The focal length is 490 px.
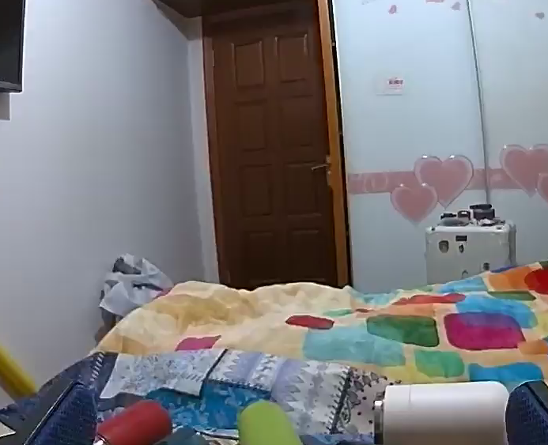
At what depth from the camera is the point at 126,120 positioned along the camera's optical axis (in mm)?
2422

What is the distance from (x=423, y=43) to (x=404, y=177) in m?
0.68

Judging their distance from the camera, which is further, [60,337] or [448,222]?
[448,222]

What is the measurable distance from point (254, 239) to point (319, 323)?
2239 mm

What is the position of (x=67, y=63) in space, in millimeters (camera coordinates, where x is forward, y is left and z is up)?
(1940, 908, 704)

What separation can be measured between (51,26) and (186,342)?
5.191 feet

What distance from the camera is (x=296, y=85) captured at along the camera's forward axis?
3017mm

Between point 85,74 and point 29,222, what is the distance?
77.6cm

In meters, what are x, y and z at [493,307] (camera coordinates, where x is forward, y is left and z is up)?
(0.991, -0.484, -0.185)

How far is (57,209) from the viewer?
73.27 inches

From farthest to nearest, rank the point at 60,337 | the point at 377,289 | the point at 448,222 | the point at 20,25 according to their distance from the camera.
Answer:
the point at 377,289 > the point at 448,222 > the point at 60,337 > the point at 20,25

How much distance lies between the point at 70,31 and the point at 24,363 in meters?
1.42

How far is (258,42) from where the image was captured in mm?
3069

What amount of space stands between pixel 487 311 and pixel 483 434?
0.62 metres

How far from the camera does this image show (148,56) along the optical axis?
8.688 ft

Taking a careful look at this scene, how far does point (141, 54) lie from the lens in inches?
102.00

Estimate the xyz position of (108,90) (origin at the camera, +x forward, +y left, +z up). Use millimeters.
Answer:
(2257, 814, 654)

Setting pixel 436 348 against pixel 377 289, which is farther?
pixel 377 289

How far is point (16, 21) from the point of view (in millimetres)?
1500

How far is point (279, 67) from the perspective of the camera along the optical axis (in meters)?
3.04

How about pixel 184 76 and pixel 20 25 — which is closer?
pixel 20 25

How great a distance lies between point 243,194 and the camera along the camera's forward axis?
318.0 centimetres

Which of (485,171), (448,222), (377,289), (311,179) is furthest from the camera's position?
(311,179)
